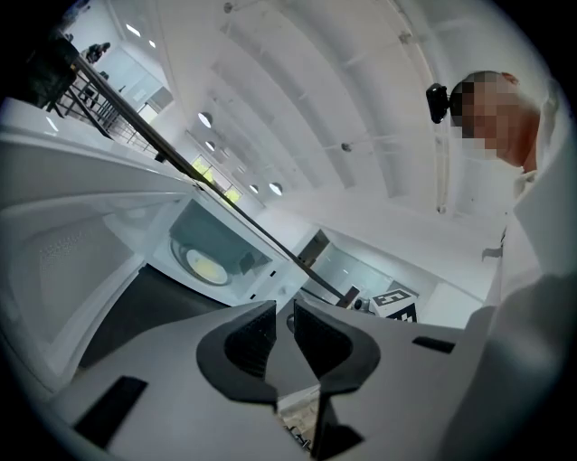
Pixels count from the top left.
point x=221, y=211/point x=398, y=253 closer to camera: Point x=221, y=211
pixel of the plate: x=207, y=266
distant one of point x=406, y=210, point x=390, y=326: Point x=406, y=210
